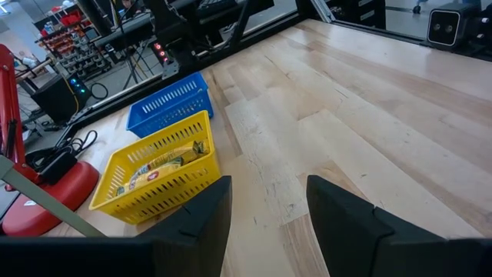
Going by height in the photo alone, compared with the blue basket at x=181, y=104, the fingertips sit lower.
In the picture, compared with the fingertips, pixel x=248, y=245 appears lower.
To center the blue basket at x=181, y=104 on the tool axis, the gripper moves 12.2 centimeters to the left and 2.9 centimeters down.
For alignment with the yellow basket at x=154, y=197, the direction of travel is left.
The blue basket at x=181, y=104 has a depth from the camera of 41.5 centimeters.
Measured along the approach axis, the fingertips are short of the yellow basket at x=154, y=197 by 15.0 centimeters.
